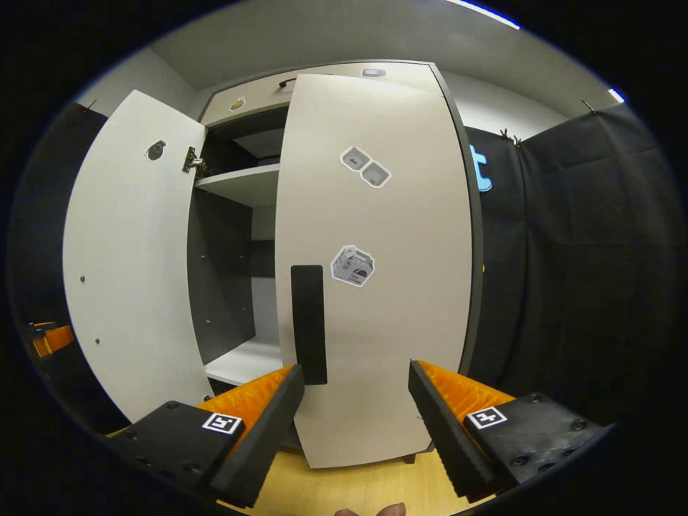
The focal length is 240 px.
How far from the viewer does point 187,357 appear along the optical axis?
1.036ft

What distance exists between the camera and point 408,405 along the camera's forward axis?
0.935 feet

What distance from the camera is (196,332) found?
0.36 meters

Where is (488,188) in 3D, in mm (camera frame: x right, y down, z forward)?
(641, -355, 840)

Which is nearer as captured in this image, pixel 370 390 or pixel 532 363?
pixel 370 390

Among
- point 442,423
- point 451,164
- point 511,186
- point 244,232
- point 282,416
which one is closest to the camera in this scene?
point 442,423

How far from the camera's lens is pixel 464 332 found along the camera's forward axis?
0.911ft

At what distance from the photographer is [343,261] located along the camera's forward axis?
287 millimetres

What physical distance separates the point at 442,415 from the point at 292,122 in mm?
399

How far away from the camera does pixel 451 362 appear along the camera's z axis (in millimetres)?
279

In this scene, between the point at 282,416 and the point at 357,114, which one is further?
the point at 357,114

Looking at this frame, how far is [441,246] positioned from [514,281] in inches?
33.88

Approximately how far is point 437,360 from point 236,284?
1.617 ft

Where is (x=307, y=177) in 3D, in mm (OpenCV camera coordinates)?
(-50, -123, 289)

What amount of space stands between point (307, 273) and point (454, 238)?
0.20 m

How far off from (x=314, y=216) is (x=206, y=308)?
0.33 meters

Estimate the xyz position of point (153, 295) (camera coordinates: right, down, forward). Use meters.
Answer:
(-0.296, 0.063, 0.261)

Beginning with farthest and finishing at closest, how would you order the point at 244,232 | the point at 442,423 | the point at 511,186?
the point at 511,186
the point at 244,232
the point at 442,423

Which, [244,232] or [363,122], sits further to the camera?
[244,232]

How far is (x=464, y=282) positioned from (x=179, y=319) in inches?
18.27

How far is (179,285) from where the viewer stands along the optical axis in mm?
330

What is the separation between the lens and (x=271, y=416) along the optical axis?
80 millimetres

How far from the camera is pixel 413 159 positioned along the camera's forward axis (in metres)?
0.28
